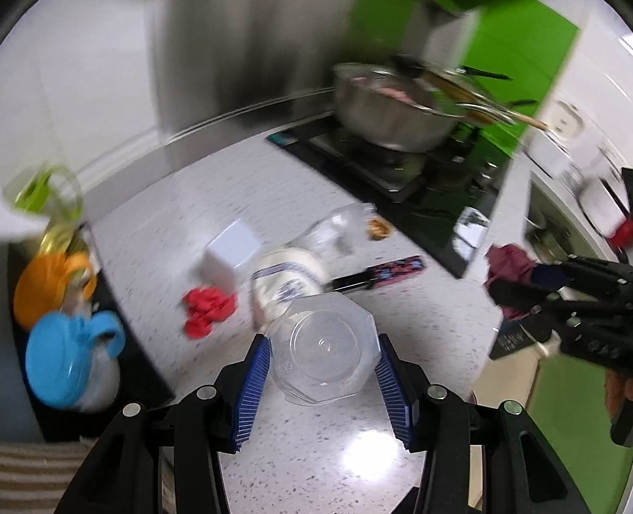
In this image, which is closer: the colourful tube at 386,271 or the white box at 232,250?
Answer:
Looks like the white box.
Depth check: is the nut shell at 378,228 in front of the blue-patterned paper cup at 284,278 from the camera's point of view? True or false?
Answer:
False.
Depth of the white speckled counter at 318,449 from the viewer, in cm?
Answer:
19.8 centimeters.
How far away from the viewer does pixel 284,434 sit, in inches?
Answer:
Looks like 8.0 inches.
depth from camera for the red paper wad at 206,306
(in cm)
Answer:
Estimated at 23.0 centimeters.
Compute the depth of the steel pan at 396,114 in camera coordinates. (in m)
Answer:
Looks like 0.318 meters.
